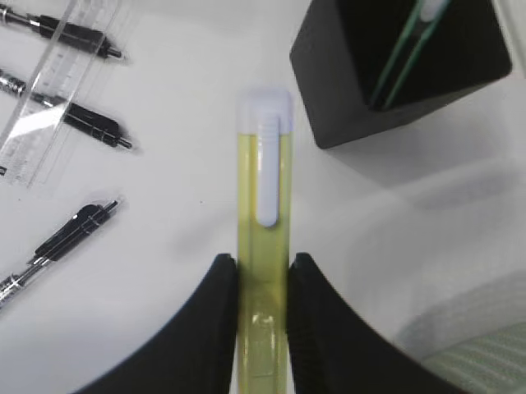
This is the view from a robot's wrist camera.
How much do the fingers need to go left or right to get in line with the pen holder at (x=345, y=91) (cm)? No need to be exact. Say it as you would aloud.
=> Right: four centimetres.
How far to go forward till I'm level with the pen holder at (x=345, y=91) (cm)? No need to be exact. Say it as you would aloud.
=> Ten centimetres.
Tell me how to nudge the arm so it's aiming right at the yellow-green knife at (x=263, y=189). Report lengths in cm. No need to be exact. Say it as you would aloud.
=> Right: zero centimetres / up: three centimetres.
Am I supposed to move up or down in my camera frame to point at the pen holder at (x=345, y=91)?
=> Up.
